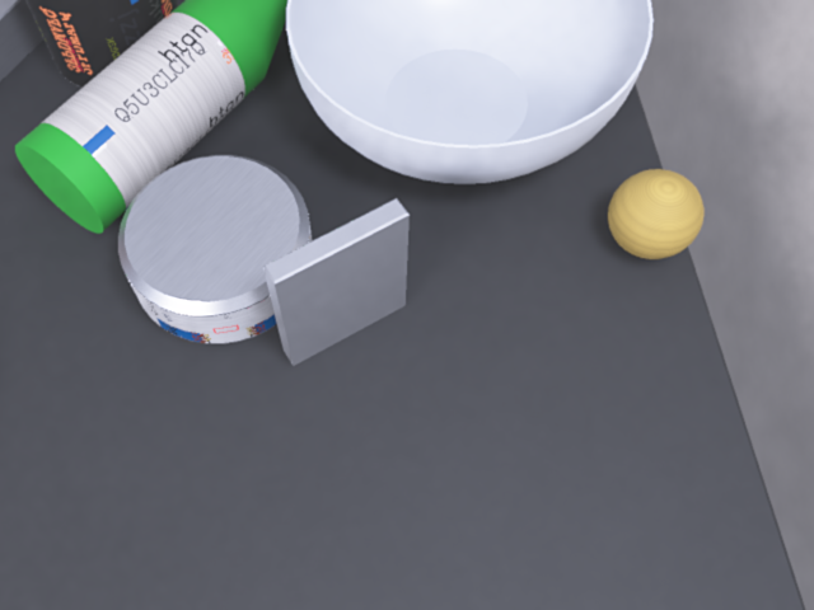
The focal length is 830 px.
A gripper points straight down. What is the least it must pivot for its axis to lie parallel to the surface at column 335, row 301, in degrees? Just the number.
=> 0
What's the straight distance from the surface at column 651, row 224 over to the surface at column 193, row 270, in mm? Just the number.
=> 196
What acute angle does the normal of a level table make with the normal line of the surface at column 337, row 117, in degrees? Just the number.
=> 87
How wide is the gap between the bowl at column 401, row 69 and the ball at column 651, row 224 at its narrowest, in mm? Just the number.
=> 24
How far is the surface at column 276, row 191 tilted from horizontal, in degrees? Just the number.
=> 0
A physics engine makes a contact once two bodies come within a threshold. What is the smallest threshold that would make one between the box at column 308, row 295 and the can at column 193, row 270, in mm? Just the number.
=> 11
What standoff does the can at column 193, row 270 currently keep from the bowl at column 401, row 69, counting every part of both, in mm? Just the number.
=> 30
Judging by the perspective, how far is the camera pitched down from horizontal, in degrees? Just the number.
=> 61
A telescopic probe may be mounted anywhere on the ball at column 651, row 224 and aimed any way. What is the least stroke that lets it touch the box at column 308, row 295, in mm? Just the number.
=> 97
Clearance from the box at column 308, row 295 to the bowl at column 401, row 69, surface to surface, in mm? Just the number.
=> 36
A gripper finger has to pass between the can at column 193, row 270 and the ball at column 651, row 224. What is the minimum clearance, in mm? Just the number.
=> 134
